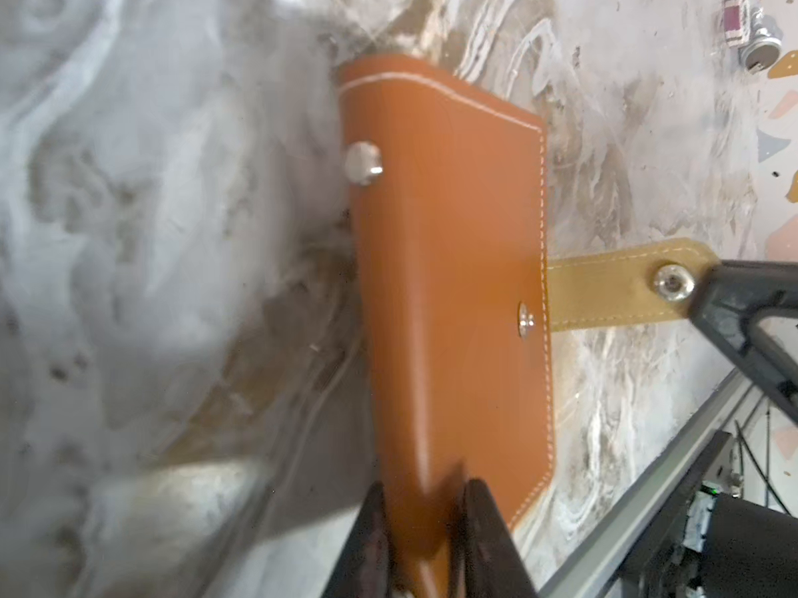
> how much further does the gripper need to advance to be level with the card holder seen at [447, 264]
0.6 inches
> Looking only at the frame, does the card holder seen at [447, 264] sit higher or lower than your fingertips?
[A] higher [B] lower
[A]
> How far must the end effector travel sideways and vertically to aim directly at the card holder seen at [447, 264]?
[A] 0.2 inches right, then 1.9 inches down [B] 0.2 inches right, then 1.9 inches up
[B]
